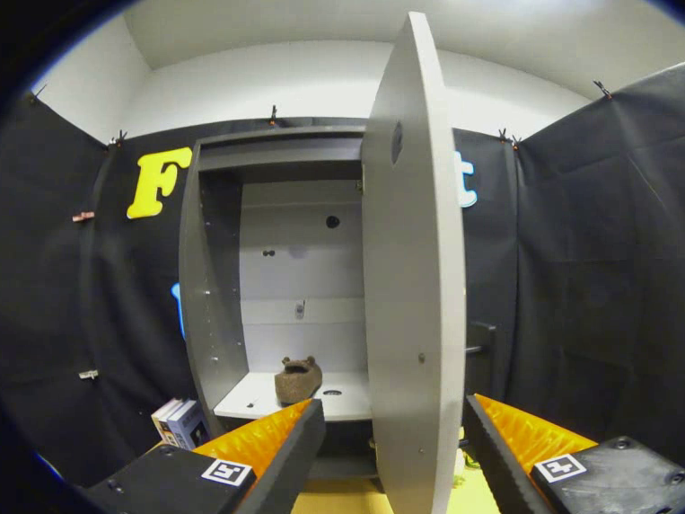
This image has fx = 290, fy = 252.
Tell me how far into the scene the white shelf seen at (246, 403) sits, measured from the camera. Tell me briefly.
0.520 metres, roughly.
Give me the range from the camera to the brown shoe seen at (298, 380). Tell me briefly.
Close to 0.547 metres.
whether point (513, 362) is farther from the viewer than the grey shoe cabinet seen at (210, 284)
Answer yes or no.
yes
